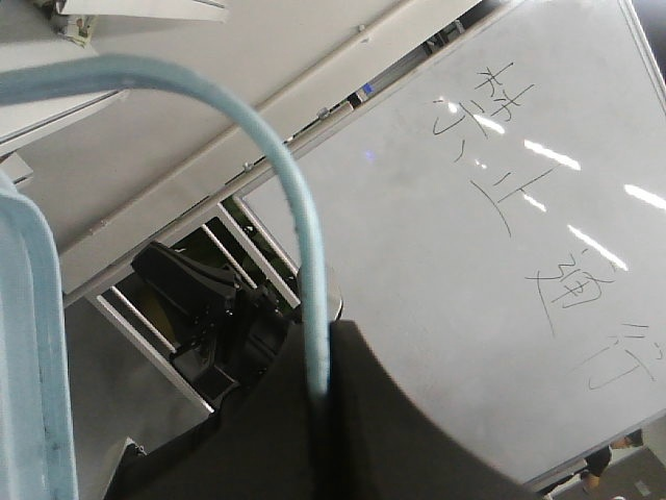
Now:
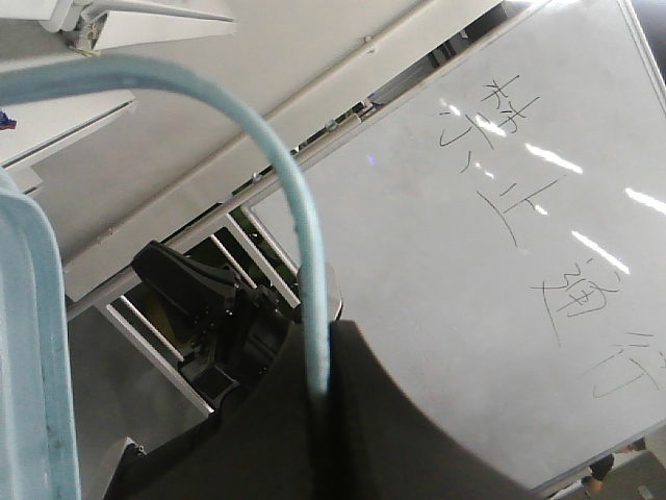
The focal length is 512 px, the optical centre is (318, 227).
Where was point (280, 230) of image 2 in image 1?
[272, 221]
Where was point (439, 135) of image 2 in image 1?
[433, 124]
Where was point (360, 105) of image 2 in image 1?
[354, 95]
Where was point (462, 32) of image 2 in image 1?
[456, 21]
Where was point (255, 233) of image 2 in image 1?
[249, 226]
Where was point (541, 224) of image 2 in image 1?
[535, 214]
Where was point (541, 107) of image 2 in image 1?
[535, 95]
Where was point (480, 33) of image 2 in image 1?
[473, 20]
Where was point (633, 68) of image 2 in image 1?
[628, 55]
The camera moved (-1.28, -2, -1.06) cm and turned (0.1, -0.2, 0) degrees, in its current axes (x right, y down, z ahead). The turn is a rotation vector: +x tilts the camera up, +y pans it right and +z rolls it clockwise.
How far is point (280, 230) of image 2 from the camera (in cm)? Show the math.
Same point in image 1: (272, 221)
Lens distortion: small
With the camera's turn undone = (272, 221) rotated by (-0.1, 0.2, 0) degrees = (274, 222)
Disparity in y = 222 - 230 = -8 px, too small to triangulate
Estimated depth ≈ 114.7 cm
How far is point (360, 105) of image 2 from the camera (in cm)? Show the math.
Same point in image 1: (354, 95)
Lens distortion: small
With the camera's turn undone = (354, 95) rotated by (-0.1, 0.2, 0) degrees = (356, 96)
Disparity in y = 96 - 105 = -9 px, too small to triangulate
Estimated depth ≈ 133.5 cm
